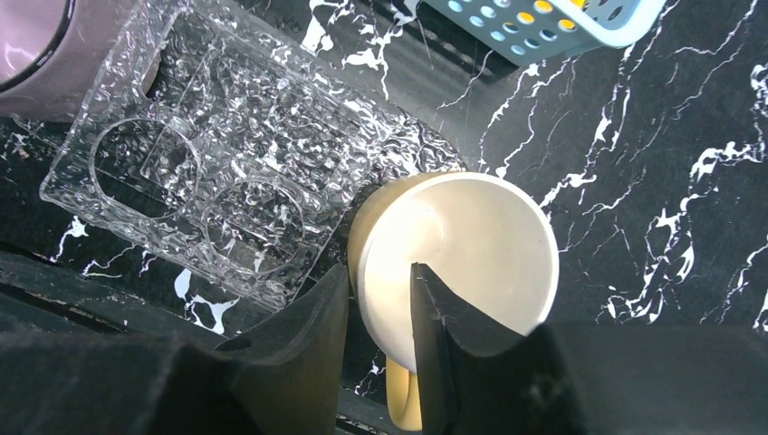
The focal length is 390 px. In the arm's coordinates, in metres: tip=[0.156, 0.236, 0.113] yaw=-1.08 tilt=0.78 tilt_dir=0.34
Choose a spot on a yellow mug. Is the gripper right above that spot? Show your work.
Yellow mug: pixel (456, 221)
Going straight down, the gripper lands at: (364, 267)
Offset right in the picture ≈ 0.047 m
Offset up in the picture ≈ 0.013 m
Picture right, in the arm's axes = (cos(yaw), sin(yaw)) = (cos(-1.08), sin(-1.08)) = (0.471, -0.882)
Picture up, in the arm's axes = (-sin(yaw), cos(yaw)) = (0.882, 0.471)
Move = offset right * picture right + offset up * picture up = 0.047 * (0.471, -0.882) + 0.013 * (0.882, 0.471) = (0.034, -0.035) m
Goal = tip + move = (0.156, 0.236) + (0.034, -0.035) = (0.190, 0.201) m
Length of the move = sqrt(0.034^2 + (-0.035)^2) = 0.049 m
Lined up (within 0.02 m)? 0.049 >= 0.02, so no
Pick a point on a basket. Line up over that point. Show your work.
Basket: pixel (529, 29)
Going straight down, the gripper lands at: (364, 267)
Offset right in the picture ≈ 0.090 m
Offset up in the picture ≈ 0.109 m
Picture right, in the arm's axes = (cos(yaw), sin(yaw)) = (cos(-1.08), sin(-1.08)) = (0.471, -0.882)
Picture up, in the arm's axes = (-sin(yaw), cos(yaw)) = (0.882, 0.471)
Move = offset right * picture right + offset up * picture up = 0.090 * (0.471, -0.882) + 0.109 * (0.882, 0.471) = (0.139, -0.028) m
Goal = tip + move = (0.156, 0.236) + (0.139, -0.028) = (0.295, 0.208) m
Length of the move = sqrt(0.139^2 + (-0.028)^2) = 0.142 m
Lined up before the move (within 0.02 m)? 0.142 >= 0.02, so no
